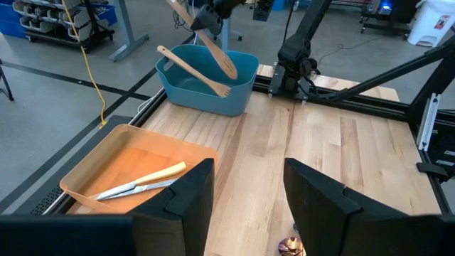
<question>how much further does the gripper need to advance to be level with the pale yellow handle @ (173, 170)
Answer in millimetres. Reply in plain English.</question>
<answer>Projected onto the approach axis, the distance from the fingertips to the pale yellow handle @ (173, 170) comes to 351 millimetres.</answer>
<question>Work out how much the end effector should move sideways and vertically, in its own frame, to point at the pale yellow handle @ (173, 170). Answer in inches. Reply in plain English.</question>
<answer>The alignment correction needed for the pale yellow handle @ (173, 170) in the gripper frame is 5.3 inches to the left and 7.9 inches down.</answer>
